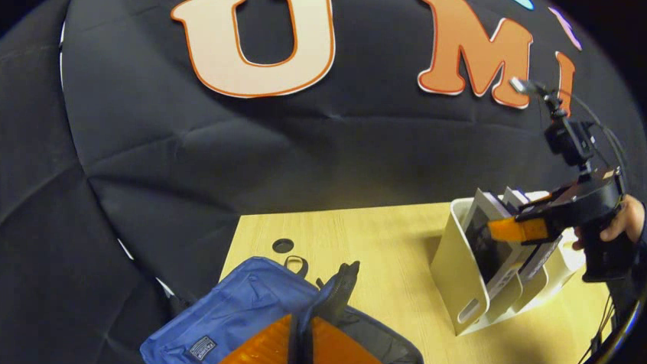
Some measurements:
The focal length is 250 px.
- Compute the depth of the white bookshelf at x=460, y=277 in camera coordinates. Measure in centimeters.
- It's 38.0 centimetres away.
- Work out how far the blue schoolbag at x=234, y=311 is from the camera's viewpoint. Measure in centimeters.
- It's roughly 31.6 centimetres from the lens.
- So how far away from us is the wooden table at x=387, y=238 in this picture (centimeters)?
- About 59.4 centimetres from the camera.
